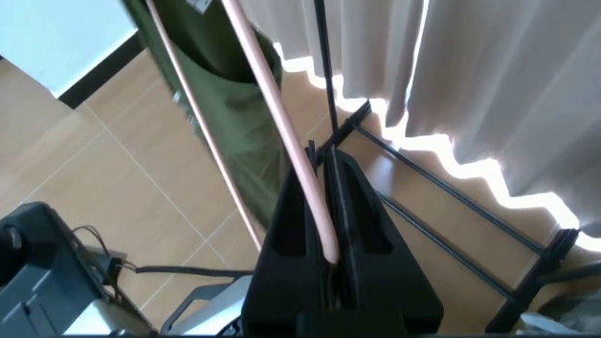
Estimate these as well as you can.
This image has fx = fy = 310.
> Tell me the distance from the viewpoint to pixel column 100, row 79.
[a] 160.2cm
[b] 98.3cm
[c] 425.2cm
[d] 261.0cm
a
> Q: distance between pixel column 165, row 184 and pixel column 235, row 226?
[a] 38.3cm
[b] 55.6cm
a
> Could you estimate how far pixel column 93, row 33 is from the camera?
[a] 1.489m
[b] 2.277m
a
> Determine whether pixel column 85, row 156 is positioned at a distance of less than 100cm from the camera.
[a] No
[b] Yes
a
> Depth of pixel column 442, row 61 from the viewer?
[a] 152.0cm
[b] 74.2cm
b
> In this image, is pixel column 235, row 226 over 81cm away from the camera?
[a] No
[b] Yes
b
